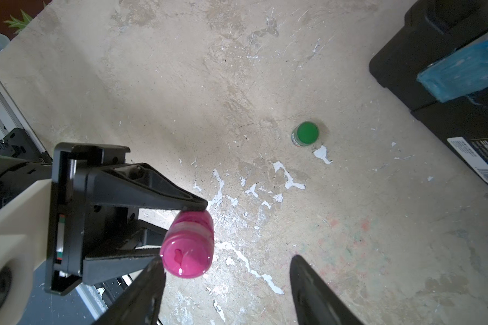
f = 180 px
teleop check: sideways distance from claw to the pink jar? 0.024 metres left
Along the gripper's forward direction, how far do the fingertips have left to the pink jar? 0.016 metres
